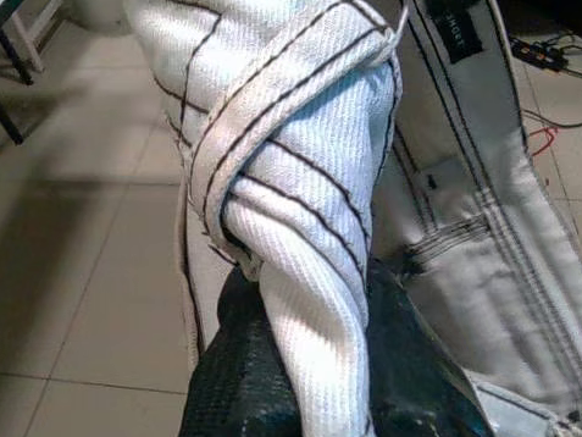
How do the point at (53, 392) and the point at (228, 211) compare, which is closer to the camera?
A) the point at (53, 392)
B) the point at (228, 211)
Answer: B
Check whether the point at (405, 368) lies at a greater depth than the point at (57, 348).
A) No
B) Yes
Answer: A
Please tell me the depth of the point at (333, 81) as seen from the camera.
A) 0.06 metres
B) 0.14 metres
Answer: A
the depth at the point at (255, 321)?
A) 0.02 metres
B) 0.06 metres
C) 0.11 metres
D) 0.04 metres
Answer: B
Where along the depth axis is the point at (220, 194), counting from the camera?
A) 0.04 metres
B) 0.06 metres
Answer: B
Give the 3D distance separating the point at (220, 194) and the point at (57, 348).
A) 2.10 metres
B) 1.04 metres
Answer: B
